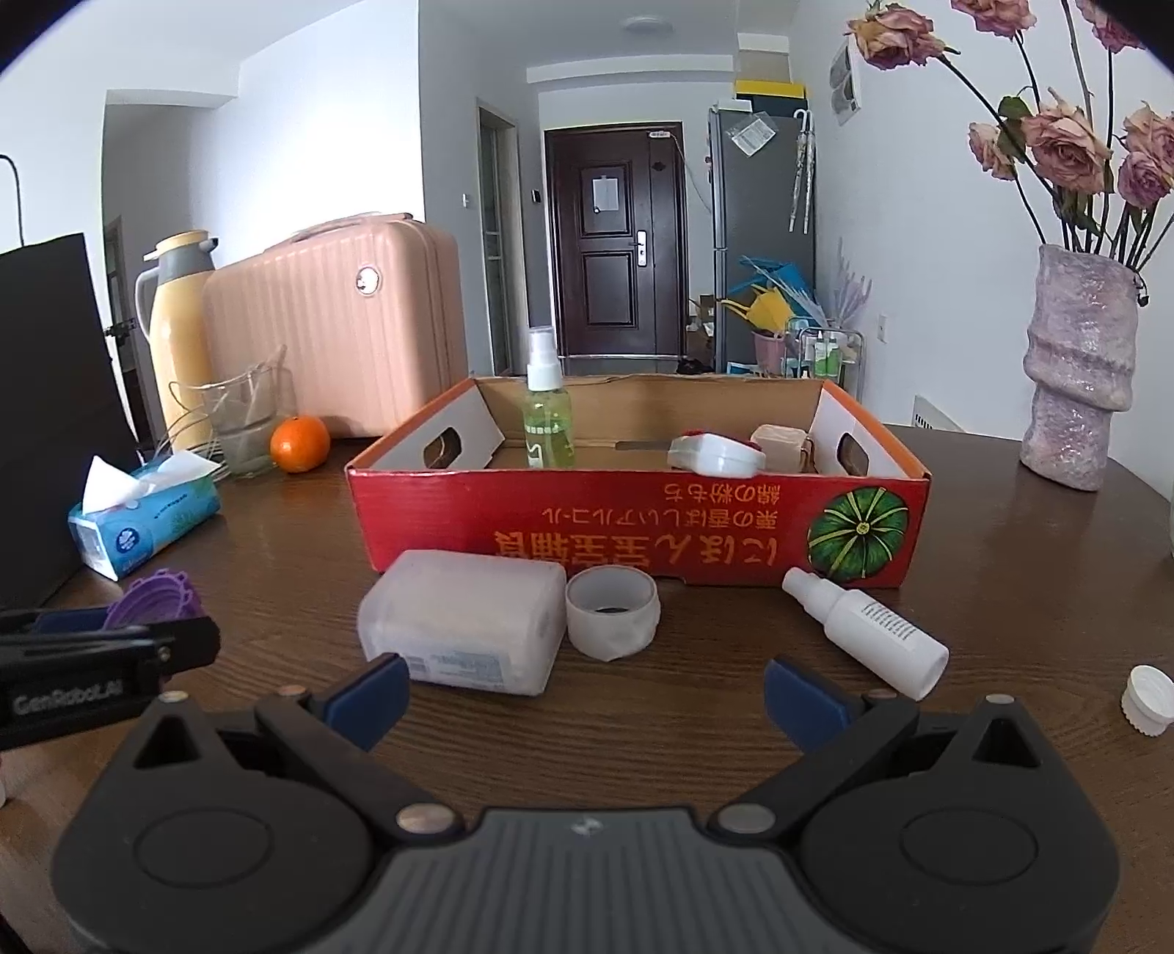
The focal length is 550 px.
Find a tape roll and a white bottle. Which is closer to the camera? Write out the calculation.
Tape roll: pixel (596, 617), depth ≈ 24.2 cm
White bottle: pixel (907, 657), depth ≈ 20.3 cm
Comparison: 20.3 < 24.2
Closer to the camera: white bottle
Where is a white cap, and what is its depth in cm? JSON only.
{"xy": [544, 372], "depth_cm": 33.9}
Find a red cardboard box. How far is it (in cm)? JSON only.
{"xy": [450, 481], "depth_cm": 28.3}
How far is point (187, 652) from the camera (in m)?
0.148
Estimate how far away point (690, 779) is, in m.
0.189
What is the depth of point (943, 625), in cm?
25.1
